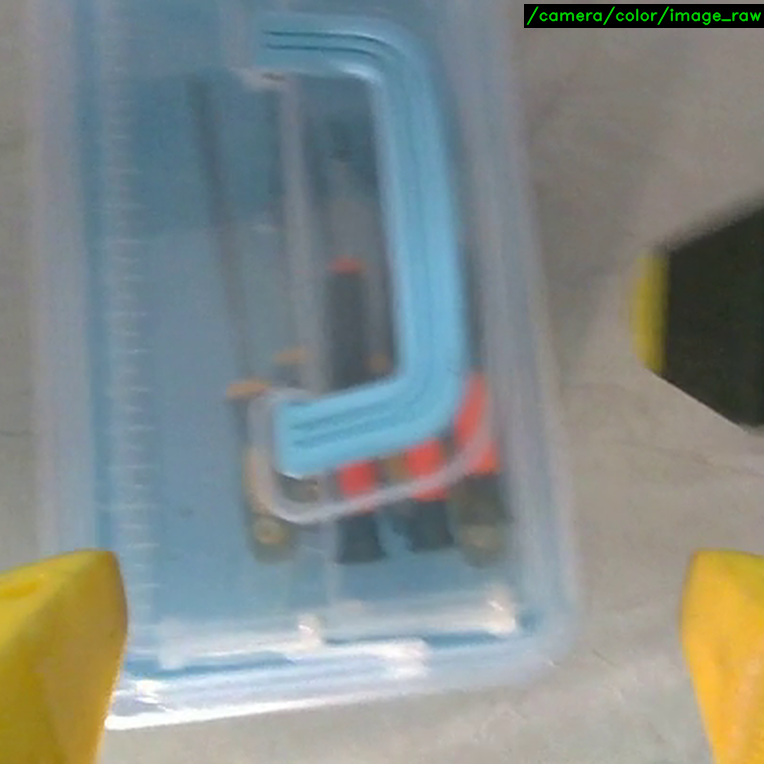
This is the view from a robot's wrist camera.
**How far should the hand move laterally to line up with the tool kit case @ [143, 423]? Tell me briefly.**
That's 10.8 centimeters left.

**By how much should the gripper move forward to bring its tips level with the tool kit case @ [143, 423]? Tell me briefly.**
That'd be 19.6 centimeters.

